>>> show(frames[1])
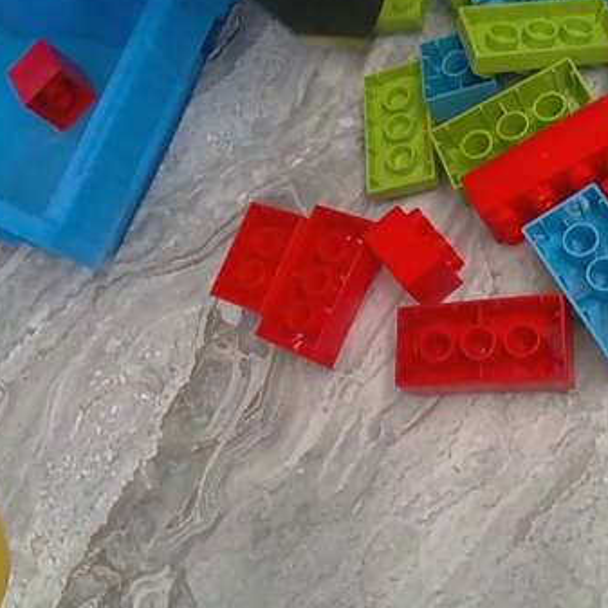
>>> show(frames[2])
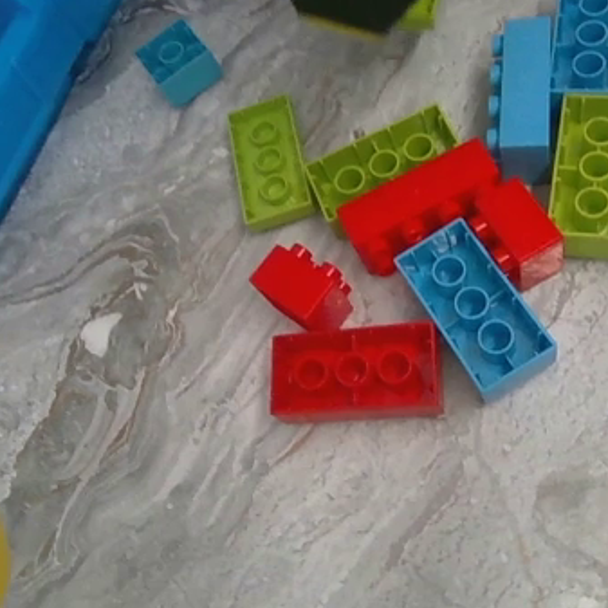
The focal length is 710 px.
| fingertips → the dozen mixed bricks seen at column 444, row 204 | 19.8 centimeters |
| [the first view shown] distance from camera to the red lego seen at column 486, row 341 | 26.4 centimeters |
